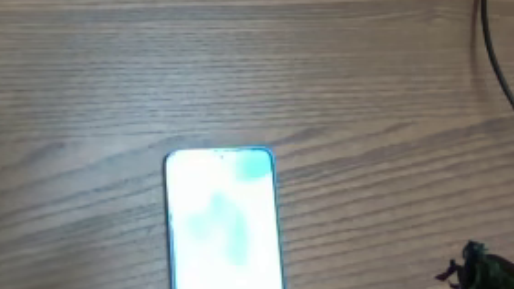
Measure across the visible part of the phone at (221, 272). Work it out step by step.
Physical span ≈ 7.3 cm
Edges: (170, 276), (280, 268)
Span in pixels = √((280 - 170)² + (276 - 268)²) = 110 px
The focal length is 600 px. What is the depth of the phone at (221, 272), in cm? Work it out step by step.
Distance = focal length × physical span / span in pixels = 600 × 7.3 / 110 = 39.8 cm
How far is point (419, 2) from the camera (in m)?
0.470
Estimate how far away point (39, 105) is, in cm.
39.5
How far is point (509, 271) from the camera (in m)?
0.085
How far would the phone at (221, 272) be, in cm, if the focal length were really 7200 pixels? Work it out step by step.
Distance = focal length × physical span / span in pixels = 7200 × 7.3 / 110 = 477.8 cm
